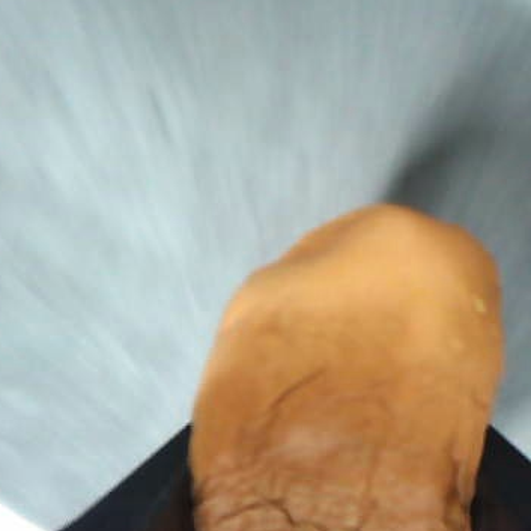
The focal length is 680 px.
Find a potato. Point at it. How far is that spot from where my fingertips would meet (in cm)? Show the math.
Where the fingertips would meet: pixel (331, 435), depth ≈ 12.3 cm
Potato: pixel (345, 424), depth ≈ 9.0 cm
Ahead = object depth - fingertip depth = 9.0 - 12.3 = -3.3 cm
Right of the fingertips ≈ 0.1 cm
Down from the fingertips ≈ -1.0 cm
Total distance = sqrt(ahead^2 + right^2 + down^2) = sqrt((-3.3)^2 + 0.1^2 + (-1.0)^2) = 3.4 cm
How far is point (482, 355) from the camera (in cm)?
9.7
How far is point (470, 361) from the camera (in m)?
0.095
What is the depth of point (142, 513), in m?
0.087
